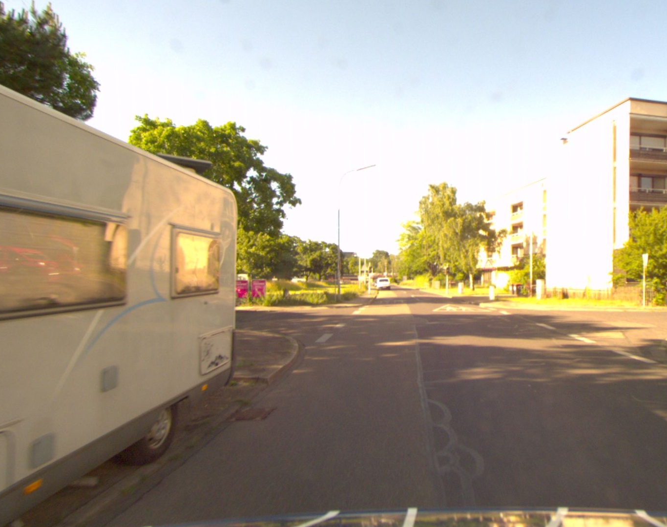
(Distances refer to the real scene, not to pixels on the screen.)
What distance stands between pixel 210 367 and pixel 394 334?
8.65m

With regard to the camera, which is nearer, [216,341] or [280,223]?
[216,341]

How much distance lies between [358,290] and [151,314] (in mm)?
39434

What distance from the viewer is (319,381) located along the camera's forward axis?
767cm

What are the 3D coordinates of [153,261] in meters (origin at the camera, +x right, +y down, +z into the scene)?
(-1.38, 0.00, 3.92)

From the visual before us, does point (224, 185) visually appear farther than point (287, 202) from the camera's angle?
No

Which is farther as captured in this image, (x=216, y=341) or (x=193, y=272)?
(x=216, y=341)

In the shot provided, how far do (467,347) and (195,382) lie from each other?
7.12 meters

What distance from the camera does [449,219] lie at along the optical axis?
4581 centimetres

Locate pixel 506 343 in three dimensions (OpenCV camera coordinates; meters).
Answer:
(4.46, 2.03, 10.58)

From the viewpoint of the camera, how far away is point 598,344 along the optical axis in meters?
10.6

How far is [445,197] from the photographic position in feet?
159

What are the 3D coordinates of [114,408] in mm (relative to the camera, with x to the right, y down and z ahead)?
(-1505, 1048, 3477)

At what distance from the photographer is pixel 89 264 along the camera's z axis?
3.34 m

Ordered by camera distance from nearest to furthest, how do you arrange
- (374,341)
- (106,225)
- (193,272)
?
(106,225), (193,272), (374,341)

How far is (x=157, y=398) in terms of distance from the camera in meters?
3.99

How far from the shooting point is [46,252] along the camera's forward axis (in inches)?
117

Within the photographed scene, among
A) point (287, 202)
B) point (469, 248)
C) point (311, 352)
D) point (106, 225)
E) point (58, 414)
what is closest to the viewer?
point (58, 414)

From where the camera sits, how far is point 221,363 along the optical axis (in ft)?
17.3

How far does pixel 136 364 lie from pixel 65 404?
0.73 m

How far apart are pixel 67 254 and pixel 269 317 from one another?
16.4m

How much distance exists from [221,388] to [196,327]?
97 cm

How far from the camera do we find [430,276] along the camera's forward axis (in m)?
76.8
